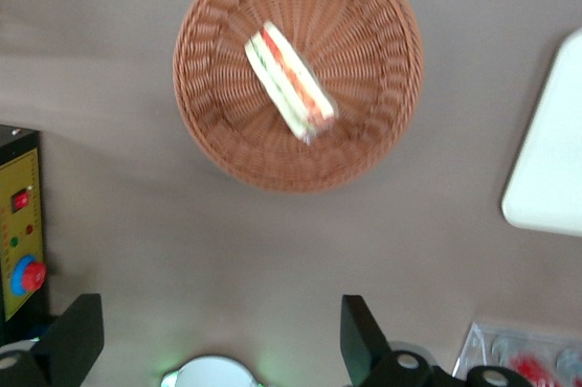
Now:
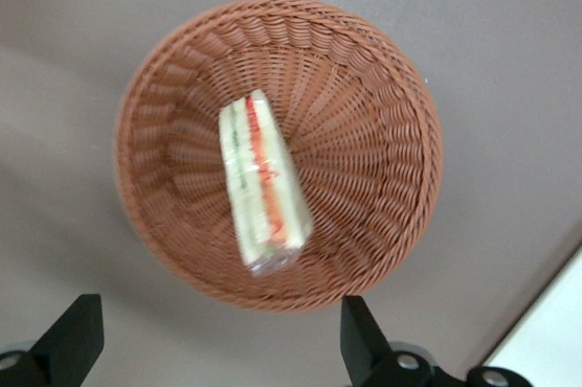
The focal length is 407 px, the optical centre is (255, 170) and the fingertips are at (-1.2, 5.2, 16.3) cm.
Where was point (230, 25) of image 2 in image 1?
out of view
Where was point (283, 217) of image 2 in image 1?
[313, 98]
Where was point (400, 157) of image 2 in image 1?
[387, 39]
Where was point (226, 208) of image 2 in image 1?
[270, 123]
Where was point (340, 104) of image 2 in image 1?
[331, 14]
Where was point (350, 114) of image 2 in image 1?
[340, 19]
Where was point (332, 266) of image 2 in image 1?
[362, 141]
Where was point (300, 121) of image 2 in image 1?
[305, 37]
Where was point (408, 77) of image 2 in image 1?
out of view
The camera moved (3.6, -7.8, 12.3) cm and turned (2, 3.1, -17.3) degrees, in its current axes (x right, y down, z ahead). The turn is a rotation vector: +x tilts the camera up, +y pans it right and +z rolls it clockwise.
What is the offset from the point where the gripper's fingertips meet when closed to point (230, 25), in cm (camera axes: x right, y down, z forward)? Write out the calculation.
Same point in image 1: out of view, so can't triangulate
Estimated depth ≈ 34.0 cm
Right of the camera = (x − centre x) × depth ÷ focal length = (230 − 255) × 34.0 ÷ 407 = -2.1 cm
Down from the camera = (y − centre y) × depth ÷ focal length = (25 − 170) × 34.0 ÷ 407 = -12.1 cm
From the fingertips = (right, down, depth) − fingertips = (-2.1, -12.1, 34.0) − (-1.2, 5.2, 16.3) = (-0.9, -17.3, 17.7) cm
If I closed now, would that point be between the fingertips? no
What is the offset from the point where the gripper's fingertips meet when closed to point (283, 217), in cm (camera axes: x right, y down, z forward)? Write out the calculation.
Same point in image 1: (313, 98)
Lens distortion: small
Corrected for the turn = (313, 98) rotated by (-2, -3.1, 17.3) degrees = (307, 130)
Shift in y = 130 − 217 = -87 px
Pixels from centre = 130 − 170 = -40 px
Depth = (focal length × move down − pixels from centre × move ahead) ÷ shift = (407 × (-7.8) − (-40) × 12.3) ÷ (-87) = (-3174.6 − (-492)) ÷ (-87) = -2682.6 ÷ (-87) = 30.8 cm
Right of the camera = (x − centre x) × depth ÷ focal length = (283 − 255) × 30.8 ÷ 407 = 2.1 cm
Down from the camera = (y − centre y) × depth ÷ focal length = (217 − 170) × 30.8 ÷ 407 = 3.6 cm
From the fingertips = (right, down, depth) − fingertips = (2.1, 3.6, 30.8) − (-1.2, 5.2, 16.3) = (3.3, -1.6, 14.5) cm
If I closed now, would that point be between the fingertips? no
